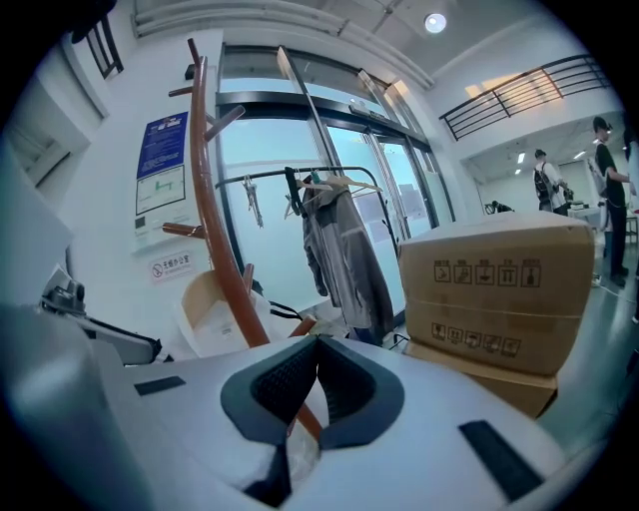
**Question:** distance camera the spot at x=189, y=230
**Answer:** About 189 mm.

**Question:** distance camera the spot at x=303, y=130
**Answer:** About 1276 mm.

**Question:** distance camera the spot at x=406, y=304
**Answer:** About 324 mm.

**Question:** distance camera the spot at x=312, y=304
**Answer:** About 1154 mm.

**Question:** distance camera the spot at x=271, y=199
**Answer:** About 1026 mm.

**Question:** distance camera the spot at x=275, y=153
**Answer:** About 1137 mm.

